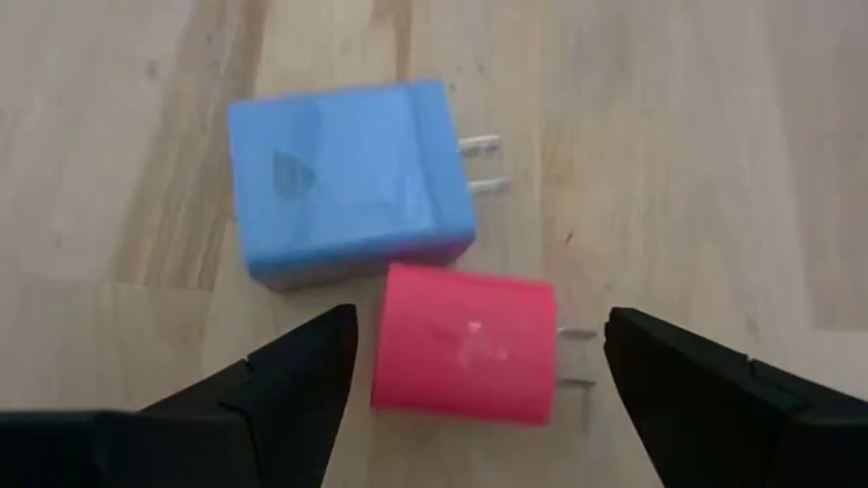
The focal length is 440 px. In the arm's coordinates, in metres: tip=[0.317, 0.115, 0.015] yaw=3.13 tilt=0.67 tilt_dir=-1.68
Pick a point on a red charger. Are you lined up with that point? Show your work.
Red charger: at (465, 343)
Spot straight below the gripper: (479, 322)
Error right in the picture ≈ -0.006 m
Error up in the picture ≈ -0.006 m
Picture right, in the arm's axes = (cos(yaw), sin(yaw)) = (cos(3.13), sin(3.13)) = (-1.000, 0.012)
Picture up, in the arm's axes = (-sin(yaw), cos(yaw)) = (-0.012, -1.000)
Move = error right · picture right + error up · picture up = -0.006 · (-1.000, 0.012) + (-0.006) · (-0.012, -1.000) = (0.006, 0.006) m
Target = tip + move = (0.317, 0.115) + (0.006, 0.006) = (0.323, 0.121) m
Distance to move = √(0.006² + 0.006²) = 0.008 m
Lined up (within 0.02 m)? 0.008 < 0.02, so yes
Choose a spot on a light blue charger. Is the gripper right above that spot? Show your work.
Light blue charger: at (350, 179)
Spot straight below the gripper: (479, 322)
Error right in the picture ≈ -0.032 m
Error up in the picture ≈ 0.032 m
Picture right, in the arm's axes = (cos(yaw), sin(yaw)) = (cos(3.13), sin(3.13)) = (-1.000, 0.012)
Picture up, in the arm's axes = (-sin(yaw), cos(yaw)) = (-0.012, -1.000)
Move = error right · picture right + error up · picture up = -0.032 · (-1.000, 0.012) + 0.032 · (-0.012, -1.000) = (0.032, -0.032) m
Target = tip + move = (0.317, 0.115) + (0.032, -0.032) = (0.349, 0.083) m
Distance to move = √(0.032² + (-0.032)²) = 0.045 m
Lined up (within 0.02 m)? 0.045 ≥ 0.02, so no
